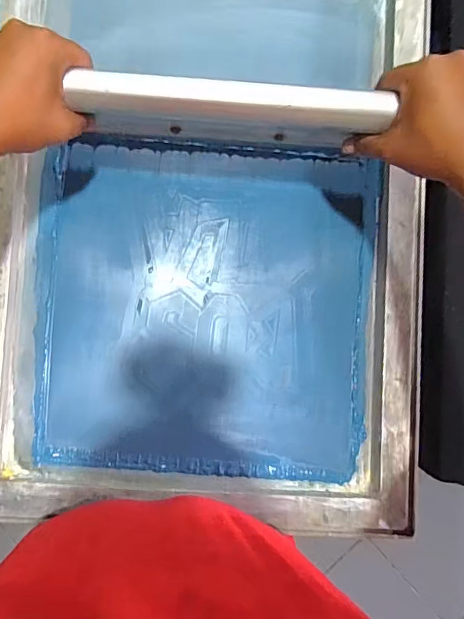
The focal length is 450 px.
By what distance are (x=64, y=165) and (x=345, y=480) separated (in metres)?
0.468

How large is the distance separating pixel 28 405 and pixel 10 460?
61 mm

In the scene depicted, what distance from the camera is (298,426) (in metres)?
0.504

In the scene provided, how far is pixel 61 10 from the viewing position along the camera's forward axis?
52.7 cm

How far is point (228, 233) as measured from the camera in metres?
0.525

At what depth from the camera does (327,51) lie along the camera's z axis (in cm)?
57.0

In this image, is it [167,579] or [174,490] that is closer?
[167,579]

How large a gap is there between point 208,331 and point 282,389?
0.105 meters

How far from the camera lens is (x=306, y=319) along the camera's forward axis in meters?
0.527

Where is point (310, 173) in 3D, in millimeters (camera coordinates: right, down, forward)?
(88, -152, 550)

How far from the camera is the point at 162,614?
243 millimetres

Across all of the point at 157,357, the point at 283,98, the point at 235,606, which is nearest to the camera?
the point at 235,606

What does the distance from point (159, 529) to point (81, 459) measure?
0.152 m

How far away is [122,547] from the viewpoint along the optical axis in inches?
12.50

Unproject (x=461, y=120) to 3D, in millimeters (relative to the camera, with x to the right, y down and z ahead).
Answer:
(166, -135, 366)

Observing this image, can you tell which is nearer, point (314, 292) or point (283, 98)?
point (283, 98)

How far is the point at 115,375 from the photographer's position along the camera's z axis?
18.88 inches

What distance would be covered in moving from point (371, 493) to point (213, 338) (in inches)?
9.51

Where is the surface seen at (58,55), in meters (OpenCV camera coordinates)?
(-0.131, -0.188, 0.349)

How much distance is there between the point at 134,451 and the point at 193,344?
0.437ft

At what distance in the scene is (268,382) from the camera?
50.7 centimetres

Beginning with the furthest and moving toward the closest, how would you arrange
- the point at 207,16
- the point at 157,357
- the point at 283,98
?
the point at 207,16 → the point at 157,357 → the point at 283,98

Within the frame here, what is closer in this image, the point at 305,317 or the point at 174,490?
the point at 174,490
